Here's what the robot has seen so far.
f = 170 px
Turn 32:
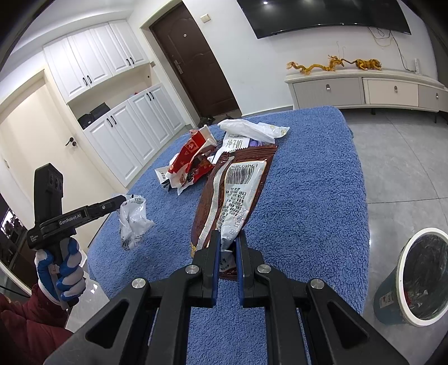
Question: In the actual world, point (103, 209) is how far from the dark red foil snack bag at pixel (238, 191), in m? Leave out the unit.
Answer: 0.204

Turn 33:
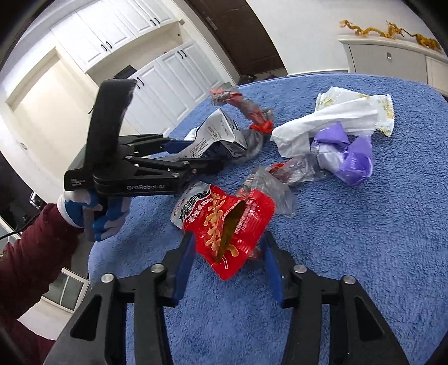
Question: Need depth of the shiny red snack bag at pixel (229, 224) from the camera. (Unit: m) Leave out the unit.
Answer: 0.115

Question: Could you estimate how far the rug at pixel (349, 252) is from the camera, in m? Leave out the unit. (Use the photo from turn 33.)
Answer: 0.088

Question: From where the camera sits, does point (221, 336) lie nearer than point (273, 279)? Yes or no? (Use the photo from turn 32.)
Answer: no

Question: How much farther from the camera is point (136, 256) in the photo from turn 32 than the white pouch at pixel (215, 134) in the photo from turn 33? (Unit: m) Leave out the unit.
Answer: 0.078

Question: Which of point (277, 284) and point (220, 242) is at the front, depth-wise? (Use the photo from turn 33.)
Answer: point (277, 284)

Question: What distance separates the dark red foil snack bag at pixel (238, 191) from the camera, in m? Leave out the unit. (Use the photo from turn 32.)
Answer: 0.124

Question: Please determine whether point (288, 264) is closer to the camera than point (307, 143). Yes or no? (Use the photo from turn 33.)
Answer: yes

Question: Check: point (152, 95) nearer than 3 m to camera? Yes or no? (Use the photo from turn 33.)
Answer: yes

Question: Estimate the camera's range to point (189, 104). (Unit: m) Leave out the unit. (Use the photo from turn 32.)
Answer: 2.459

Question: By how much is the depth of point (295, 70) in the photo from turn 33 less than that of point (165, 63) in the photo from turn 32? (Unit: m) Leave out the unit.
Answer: 0.758

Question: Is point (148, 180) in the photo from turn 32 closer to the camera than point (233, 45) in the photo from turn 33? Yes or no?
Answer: yes

